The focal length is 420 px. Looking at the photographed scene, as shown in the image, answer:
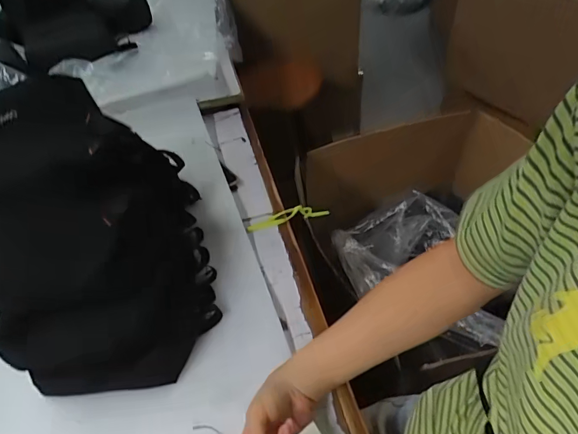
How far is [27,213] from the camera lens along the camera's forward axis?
40.3cm

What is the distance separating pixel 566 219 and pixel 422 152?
3.244 ft

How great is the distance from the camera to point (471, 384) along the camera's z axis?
45.9cm

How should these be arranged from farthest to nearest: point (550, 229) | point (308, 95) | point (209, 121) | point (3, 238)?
point (308, 95), point (209, 121), point (3, 238), point (550, 229)

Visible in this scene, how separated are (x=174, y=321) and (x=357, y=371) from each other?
0.21 m

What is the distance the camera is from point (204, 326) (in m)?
0.51

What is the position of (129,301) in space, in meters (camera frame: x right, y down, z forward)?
(-0.174, 0.092, 0.458)

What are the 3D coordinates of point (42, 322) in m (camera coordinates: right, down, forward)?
(-0.251, 0.108, 0.427)

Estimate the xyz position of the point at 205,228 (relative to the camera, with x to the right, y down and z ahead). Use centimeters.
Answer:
(-12.5, 1.7, 63.2)

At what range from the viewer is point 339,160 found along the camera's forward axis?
108.0 centimetres

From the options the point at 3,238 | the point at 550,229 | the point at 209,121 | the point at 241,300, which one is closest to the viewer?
the point at 550,229

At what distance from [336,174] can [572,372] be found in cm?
87.0

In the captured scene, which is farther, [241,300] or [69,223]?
[241,300]

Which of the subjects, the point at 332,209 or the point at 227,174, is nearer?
the point at 227,174

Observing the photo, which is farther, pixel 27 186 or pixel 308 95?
pixel 308 95

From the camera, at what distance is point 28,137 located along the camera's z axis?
0.44 metres

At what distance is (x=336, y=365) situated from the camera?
1.420ft

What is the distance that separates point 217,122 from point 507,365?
2.135ft

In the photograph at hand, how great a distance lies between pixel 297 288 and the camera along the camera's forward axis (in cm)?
57.1

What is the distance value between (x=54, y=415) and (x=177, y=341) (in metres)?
0.32

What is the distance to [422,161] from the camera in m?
1.24

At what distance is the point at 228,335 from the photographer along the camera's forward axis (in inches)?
21.55

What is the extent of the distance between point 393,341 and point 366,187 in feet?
2.65
